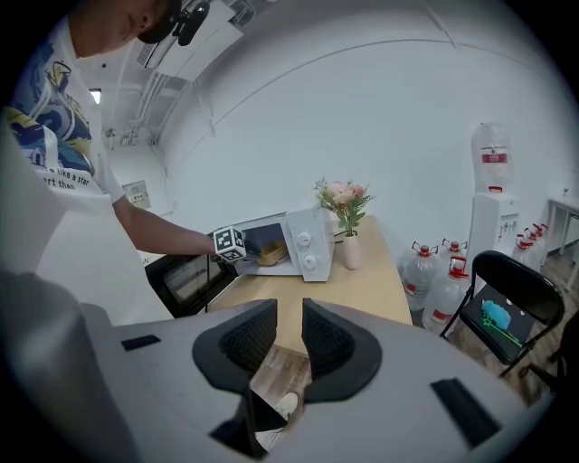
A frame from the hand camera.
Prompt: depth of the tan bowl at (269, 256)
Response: Roughly 20.6 inches from the viewpoint.

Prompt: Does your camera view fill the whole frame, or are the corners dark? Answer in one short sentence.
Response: The corners of the frame are dark.

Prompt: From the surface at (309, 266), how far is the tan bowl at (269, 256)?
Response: They're about 7.3 inches apart.

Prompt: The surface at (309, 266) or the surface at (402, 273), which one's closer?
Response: The surface at (309, 266), by the look of it.

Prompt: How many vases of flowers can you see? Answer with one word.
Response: One

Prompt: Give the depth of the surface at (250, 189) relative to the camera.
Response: The camera is 52.0 inches from the surface at (250, 189).

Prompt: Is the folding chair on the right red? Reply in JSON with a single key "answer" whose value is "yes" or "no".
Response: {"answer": "no"}

